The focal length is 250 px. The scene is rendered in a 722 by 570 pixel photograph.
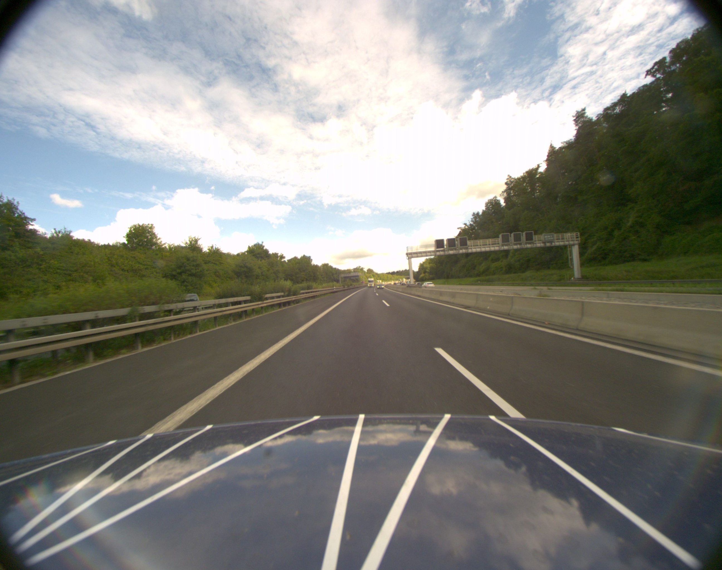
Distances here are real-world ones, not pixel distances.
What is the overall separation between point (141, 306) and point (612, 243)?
6316 centimetres

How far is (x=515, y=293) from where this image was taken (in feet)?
48.6

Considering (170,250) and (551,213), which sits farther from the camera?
(551,213)

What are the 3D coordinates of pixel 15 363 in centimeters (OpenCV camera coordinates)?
(-638, 138, 466)

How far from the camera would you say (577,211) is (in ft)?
221

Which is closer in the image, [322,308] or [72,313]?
[72,313]

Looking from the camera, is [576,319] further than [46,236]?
No

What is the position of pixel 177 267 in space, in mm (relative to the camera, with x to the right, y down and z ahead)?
(-29188, -3175, 40078)

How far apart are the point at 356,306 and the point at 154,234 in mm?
42312

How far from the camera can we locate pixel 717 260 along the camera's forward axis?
29.2 m

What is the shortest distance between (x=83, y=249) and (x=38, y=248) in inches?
220

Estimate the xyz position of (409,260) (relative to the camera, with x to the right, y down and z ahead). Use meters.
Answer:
(7.82, -4.49, 42.23)

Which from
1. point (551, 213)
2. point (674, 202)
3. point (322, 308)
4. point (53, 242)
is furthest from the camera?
point (551, 213)

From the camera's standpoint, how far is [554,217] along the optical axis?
70381 mm

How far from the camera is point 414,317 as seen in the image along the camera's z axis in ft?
39.9

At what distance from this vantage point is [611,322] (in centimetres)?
654

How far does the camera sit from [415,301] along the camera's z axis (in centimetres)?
2184

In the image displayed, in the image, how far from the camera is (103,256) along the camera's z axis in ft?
105

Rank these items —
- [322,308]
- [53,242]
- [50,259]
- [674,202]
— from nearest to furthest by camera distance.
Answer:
[322,308] → [50,259] → [53,242] → [674,202]

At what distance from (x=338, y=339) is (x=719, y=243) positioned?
2093 inches

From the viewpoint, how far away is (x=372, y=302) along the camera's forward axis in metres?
21.7

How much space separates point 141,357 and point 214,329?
457 cm

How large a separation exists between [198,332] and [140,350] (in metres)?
2.90
